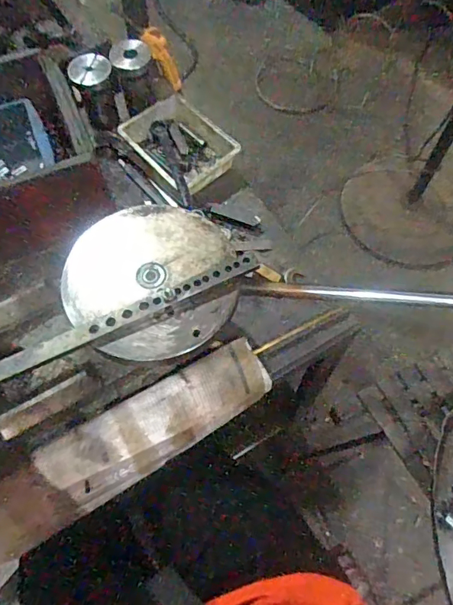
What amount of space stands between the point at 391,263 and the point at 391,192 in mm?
257

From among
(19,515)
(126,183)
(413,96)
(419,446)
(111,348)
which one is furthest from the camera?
(413,96)

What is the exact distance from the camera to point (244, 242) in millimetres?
685

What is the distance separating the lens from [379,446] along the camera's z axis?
587 mm

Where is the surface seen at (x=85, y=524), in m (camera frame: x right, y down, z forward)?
(-0.172, 0.271, 0.559)

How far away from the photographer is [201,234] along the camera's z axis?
1.738 feet

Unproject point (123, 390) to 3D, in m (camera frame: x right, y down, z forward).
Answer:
(-0.127, 0.108, 0.564)

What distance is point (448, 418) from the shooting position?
1.855 feet

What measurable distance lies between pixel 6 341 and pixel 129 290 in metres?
0.152

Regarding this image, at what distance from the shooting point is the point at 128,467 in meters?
0.560

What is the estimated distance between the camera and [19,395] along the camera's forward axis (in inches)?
18.49

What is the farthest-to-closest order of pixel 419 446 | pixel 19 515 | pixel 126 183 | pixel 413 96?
pixel 413 96 > pixel 126 183 > pixel 419 446 > pixel 19 515

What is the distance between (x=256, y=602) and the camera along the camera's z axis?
467 millimetres

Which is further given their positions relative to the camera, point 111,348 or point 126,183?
point 126,183

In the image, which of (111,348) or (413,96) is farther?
(413,96)

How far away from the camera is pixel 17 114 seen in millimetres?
713

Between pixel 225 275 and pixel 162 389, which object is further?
pixel 162 389

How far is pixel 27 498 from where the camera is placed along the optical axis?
0.525 meters

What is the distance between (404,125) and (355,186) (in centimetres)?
24.0

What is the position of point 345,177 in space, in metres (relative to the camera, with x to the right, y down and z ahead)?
(0.407, -0.425, 1.562)

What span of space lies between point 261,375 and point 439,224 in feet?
4.290

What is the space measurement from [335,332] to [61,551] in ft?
1.436

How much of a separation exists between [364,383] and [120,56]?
24.62 inches
